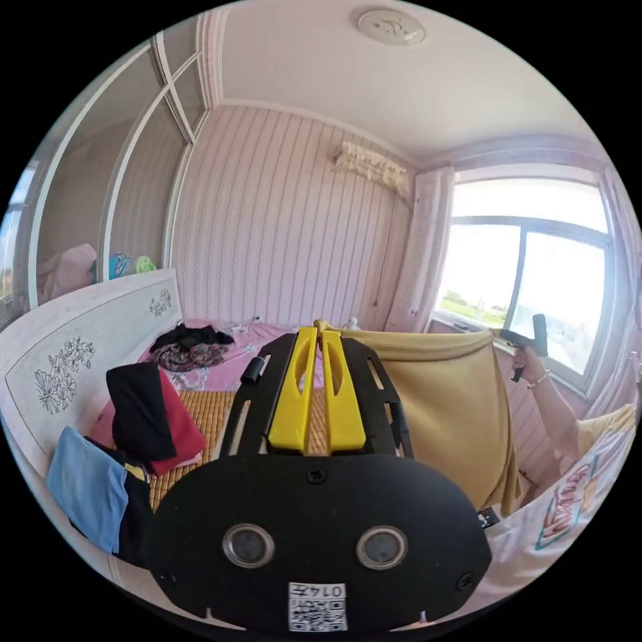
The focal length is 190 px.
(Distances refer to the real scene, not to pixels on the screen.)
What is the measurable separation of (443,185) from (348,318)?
2.86 m

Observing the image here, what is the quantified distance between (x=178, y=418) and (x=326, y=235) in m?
2.65

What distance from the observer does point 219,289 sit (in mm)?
2299

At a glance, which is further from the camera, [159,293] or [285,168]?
[285,168]

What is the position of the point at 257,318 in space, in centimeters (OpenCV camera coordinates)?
(-93.4, -12.9, 260.6)

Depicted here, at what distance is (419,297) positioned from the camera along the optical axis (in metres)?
2.71

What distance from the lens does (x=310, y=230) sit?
2.44 m

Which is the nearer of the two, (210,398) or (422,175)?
(210,398)

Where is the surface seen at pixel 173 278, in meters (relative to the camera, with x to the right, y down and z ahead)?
(-1.839, -0.606, 1.854)

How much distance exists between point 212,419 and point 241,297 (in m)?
1.85

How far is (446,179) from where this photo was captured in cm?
214.9

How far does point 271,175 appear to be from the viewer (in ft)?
6.58

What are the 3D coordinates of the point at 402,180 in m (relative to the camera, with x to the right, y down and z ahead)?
(1.355, -2.475, 2.422)

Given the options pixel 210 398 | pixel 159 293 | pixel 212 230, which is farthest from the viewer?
pixel 212 230

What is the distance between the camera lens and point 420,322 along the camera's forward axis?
102.42 inches

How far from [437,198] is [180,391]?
406.2 centimetres

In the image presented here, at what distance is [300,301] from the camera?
2.73 metres

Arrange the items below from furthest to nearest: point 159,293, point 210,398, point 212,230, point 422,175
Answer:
point 422,175, point 212,230, point 159,293, point 210,398

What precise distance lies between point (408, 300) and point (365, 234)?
50.70 inches

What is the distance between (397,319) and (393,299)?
15.29 inches

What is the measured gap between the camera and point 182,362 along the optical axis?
1.28 m

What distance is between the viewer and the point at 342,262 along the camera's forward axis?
273.3 cm
